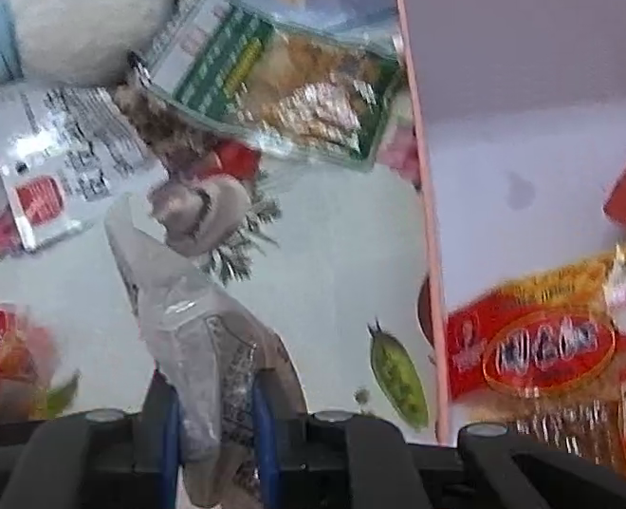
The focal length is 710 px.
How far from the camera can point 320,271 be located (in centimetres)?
36.0

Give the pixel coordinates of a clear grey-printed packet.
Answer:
[189, 321]

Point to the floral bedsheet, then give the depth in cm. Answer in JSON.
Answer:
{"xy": [322, 283], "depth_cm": 35.5}

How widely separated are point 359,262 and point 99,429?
0.272 metres

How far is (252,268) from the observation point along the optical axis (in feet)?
1.212

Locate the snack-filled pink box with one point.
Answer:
[418, 47]

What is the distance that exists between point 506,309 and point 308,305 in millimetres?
101

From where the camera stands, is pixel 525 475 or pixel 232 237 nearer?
pixel 525 475

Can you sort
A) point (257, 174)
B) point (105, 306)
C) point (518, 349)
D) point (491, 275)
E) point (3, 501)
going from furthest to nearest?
point (257, 174) → point (105, 306) → point (491, 275) → point (518, 349) → point (3, 501)

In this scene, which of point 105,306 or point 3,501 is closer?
point 3,501

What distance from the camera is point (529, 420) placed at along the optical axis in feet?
0.903

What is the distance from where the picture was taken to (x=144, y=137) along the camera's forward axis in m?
0.421

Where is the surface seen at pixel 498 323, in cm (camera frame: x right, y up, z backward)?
(8.0, -3.0, -29.6)

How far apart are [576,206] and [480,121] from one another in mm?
80

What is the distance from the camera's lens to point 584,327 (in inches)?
10.89

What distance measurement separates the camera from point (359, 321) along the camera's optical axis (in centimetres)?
33.8

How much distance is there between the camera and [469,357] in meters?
0.298

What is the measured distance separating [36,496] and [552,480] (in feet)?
0.205

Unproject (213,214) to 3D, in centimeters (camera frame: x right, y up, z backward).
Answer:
(-5.6, 2.3, -39.7)

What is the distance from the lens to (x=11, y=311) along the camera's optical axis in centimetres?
38.1
